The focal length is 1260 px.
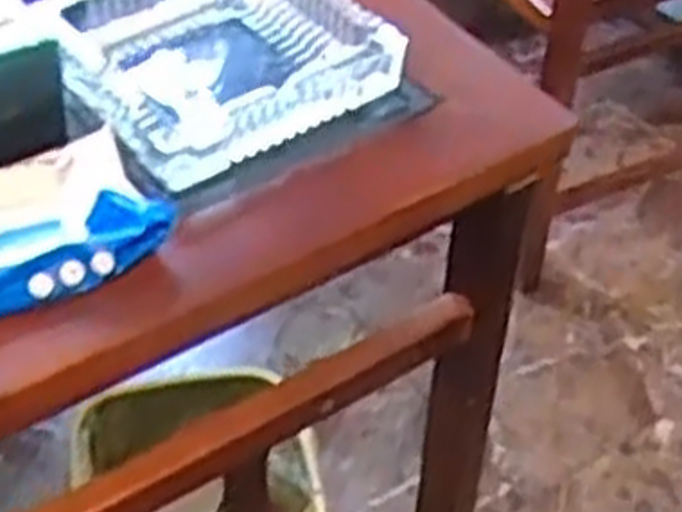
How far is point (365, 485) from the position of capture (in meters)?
1.448

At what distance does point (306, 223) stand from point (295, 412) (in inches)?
6.28

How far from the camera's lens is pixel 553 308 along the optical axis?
5.454 ft

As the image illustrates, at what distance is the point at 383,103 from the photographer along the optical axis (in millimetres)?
801

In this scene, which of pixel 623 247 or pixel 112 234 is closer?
pixel 112 234

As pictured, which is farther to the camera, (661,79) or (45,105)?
(661,79)

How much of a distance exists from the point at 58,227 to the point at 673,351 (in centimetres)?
108.3

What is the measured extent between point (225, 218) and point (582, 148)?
115.3 cm

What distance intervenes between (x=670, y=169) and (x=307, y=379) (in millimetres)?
1033

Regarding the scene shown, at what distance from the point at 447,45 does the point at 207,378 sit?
0.511m

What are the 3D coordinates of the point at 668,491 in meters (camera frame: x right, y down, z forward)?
(0.369, 0.264, 1.449)

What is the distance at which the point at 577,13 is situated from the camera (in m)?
1.303

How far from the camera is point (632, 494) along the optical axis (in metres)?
1.453

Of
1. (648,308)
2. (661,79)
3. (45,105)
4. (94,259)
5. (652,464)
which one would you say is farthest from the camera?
(661,79)

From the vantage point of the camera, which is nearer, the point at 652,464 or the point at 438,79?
the point at 438,79

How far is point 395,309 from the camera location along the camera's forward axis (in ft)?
5.112

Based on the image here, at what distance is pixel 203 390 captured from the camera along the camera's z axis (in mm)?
1213

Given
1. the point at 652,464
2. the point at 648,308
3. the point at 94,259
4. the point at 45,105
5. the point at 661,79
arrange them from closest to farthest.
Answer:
1. the point at 94,259
2. the point at 45,105
3. the point at 652,464
4. the point at 648,308
5. the point at 661,79

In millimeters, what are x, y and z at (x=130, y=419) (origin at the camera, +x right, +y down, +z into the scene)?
(-197, 153, 1184)

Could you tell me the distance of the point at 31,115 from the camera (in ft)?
2.420

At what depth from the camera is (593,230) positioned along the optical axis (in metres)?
1.707

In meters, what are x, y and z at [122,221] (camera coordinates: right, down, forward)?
(-0.117, -0.018, 0.676)

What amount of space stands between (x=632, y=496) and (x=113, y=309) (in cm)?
92.2
